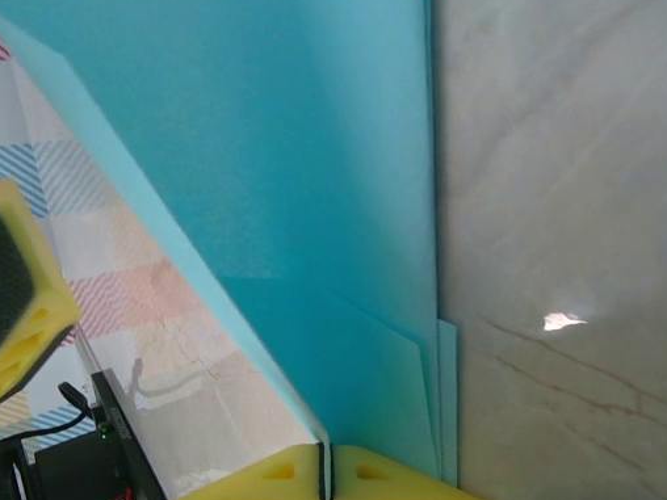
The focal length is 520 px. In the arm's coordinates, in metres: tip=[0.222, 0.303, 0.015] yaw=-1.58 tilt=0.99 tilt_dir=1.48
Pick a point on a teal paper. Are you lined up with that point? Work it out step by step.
Teal paper: pixel (248, 100)
Spot straight below the gripper: (362, 456)
Gap right in the image ≈ -0.010 m
Gap up in the image ≈ 0.064 m
Image right, in the arm's axes = (cos(yaw), sin(yaw)) = (cos(-1.58), sin(-1.58)) = (-0.009, -1.000)
Image up, in the arm's axes = (-sin(yaw), cos(yaw)) = (1.000, -0.009)
Move = gap right × image right + gap up × image up = -0.010 × (-0.009, -1.000) + 0.064 × (1.000, -0.009) = (0.064, 0.009) m
Target = tip + move = (0.222, 0.303) + (0.064, 0.009) = (0.286, 0.312) m
Distance to move = √(0.064² + 0.009²) = 0.065 m
Lined up (within 0.02 m)? 0.065 ≥ 0.02, so no
